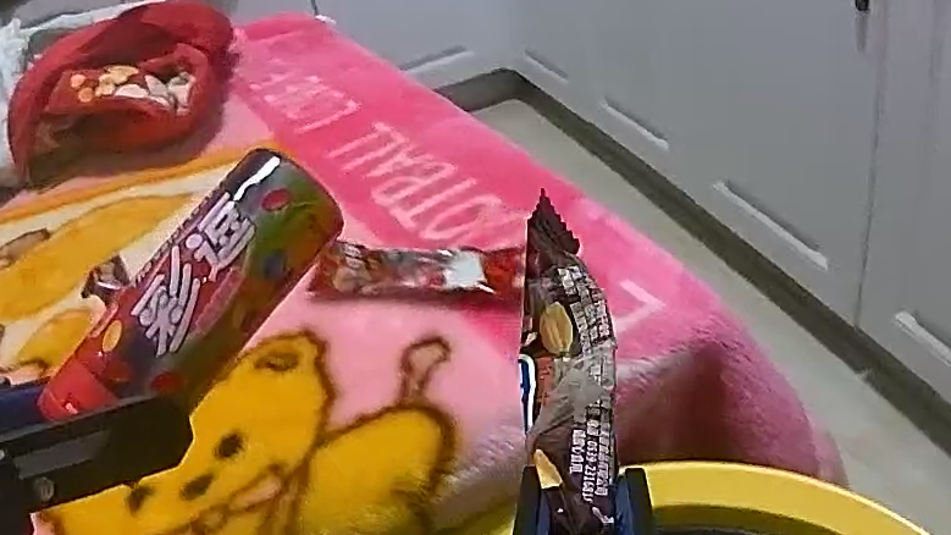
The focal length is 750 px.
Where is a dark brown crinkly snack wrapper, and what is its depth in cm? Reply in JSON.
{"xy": [564, 314], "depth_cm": 13.6}
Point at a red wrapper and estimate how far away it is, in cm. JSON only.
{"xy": [238, 253], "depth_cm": 16.9}
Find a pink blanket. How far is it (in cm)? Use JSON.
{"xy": [360, 430], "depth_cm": 28.2}
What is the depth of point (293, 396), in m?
0.30
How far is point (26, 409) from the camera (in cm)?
15.4
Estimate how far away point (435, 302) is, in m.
0.34
